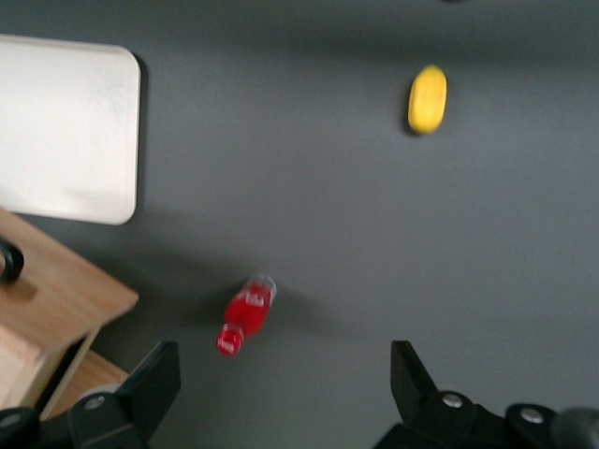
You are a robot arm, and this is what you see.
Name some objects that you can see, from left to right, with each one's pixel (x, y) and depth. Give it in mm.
- wooden drawer box: [51, 314], 321 mm
- white rectangular tray: [69, 111], 566 mm
- red plastic bottle: [247, 311], 466 mm
- yellow corn toy: [428, 94], 491 mm

